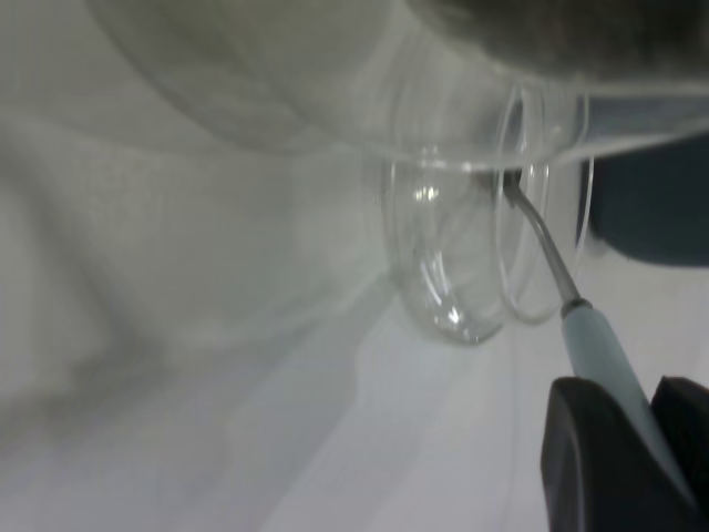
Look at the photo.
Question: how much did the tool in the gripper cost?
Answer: i can't tell what it cost from a photo.

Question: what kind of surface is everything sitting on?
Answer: a plain white surface

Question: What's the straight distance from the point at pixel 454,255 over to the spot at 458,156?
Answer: 2.8 centimetres

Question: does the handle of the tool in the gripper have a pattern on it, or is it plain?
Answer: it looks plain, with no visible pattern.

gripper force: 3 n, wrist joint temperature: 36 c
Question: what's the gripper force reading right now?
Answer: the gripper force reads 3 n.

